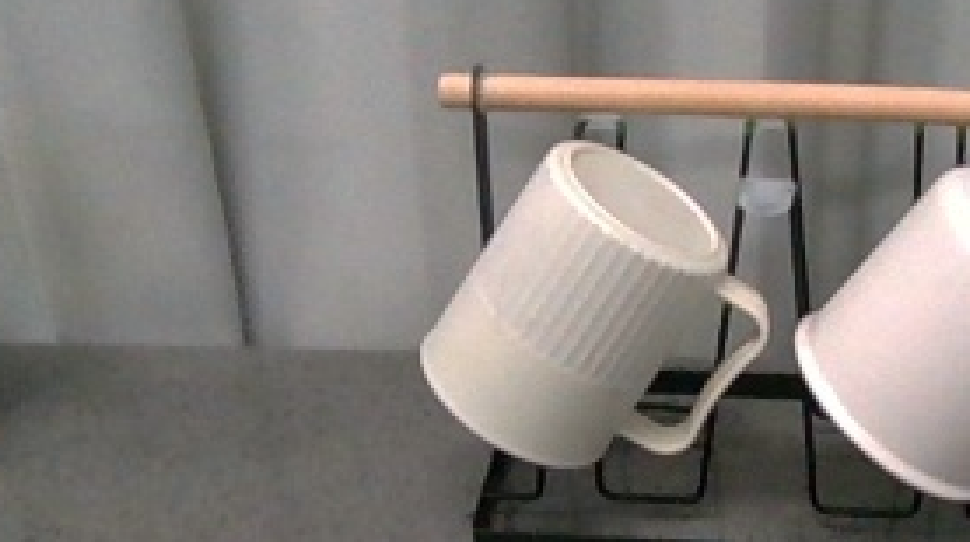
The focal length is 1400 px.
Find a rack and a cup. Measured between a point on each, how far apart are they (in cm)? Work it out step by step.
Rack: at (772, 491), depth ≈ 60.1 cm
Cup: at (600, 264), depth ≈ 47.6 cm
Offset in the image plane ≈ 11.0 cm
Depth offset = 60.1 − 47.6 = 12.5 cm
Total distance = √(offset in the image plane² + depth offset²) = √(11.0² + 12.5²) = 16.7 cm
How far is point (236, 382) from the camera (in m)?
0.682
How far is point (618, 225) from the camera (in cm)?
47.4
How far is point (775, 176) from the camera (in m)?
0.534
